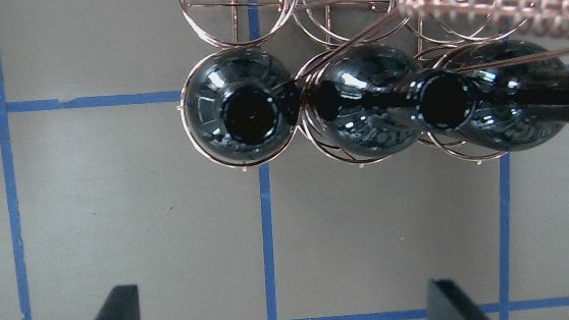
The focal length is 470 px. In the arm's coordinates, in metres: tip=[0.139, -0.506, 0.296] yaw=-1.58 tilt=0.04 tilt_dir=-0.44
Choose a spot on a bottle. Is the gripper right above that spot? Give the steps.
Bottle: at (239, 107)
Where the gripper would land: (253, 160)
Error right in the picture ≈ -0.014 m
Error up in the picture ≈ 0.061 m
Picture right, in the arm's axes = (cos(yaw), sin(yaw)) = (cos(-1.58), sin(-1.58)) = (-0.009, -1.000)
Picture up, in the arm's axes = (-sin(yaw), cos(yaw)) = (1.000, -0.009)
Move = error right * picture right + error up * picture up = -0.014 * (-0.009, -1.000) + 0.061 * (1.000, -0.009) = (0.061, 0.013) m
Target = tip + move = (0.139, -0.506) + (0.061, 0.013) = (0.200, -0.493) m
Distance to move = sqrt(0.061^2 + 0.013^2) = 0.062 m
Lined up (within 0.02 m)? 0.062 >= 0.02, so no
